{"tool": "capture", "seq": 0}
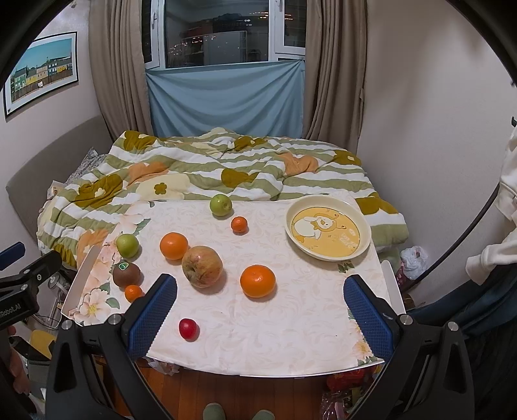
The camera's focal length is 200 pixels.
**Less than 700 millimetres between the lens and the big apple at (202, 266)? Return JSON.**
{"result": true}

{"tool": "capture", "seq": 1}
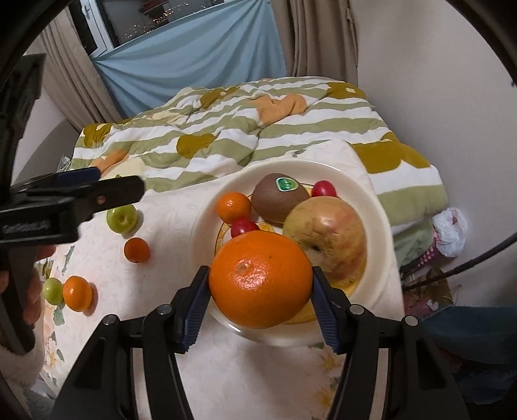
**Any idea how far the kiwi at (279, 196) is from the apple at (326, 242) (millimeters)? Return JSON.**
{"result_mm": 76}

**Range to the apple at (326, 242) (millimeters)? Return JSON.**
{"result_mm": 131}

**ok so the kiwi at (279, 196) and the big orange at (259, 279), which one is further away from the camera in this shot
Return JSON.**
{"result": "kiwi"}

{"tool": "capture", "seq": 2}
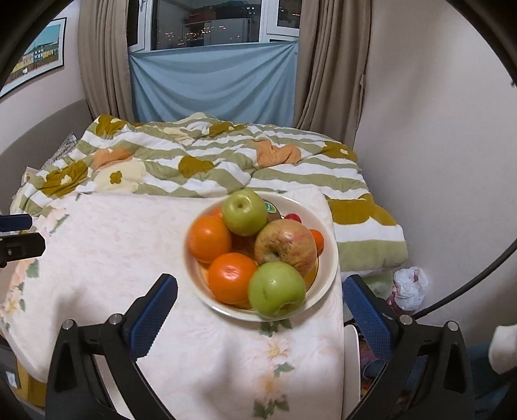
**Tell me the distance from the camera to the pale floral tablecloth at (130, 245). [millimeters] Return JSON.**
{"result_mm": 264}

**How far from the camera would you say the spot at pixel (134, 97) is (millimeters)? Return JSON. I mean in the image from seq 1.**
{"result_mm": 1094}

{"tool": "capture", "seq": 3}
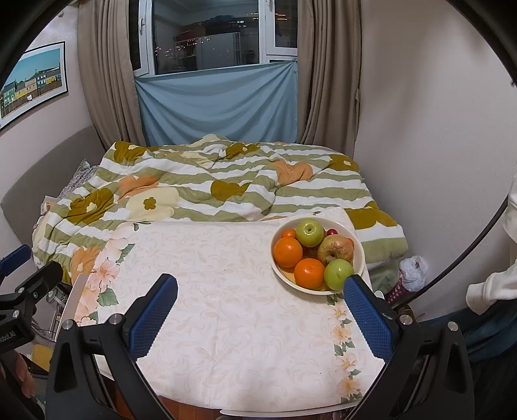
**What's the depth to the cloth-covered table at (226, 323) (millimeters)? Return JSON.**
{"result_mm": 307}

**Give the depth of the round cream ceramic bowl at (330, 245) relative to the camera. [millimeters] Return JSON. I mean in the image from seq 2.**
{"result_mm": 247}

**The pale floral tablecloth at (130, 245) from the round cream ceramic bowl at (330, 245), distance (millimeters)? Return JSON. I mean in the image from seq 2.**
{"result_mm": 297}

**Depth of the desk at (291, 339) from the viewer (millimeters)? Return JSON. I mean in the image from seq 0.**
{"result_mm": 269}

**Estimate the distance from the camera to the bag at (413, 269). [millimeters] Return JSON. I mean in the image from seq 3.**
{"result_mm": 632}

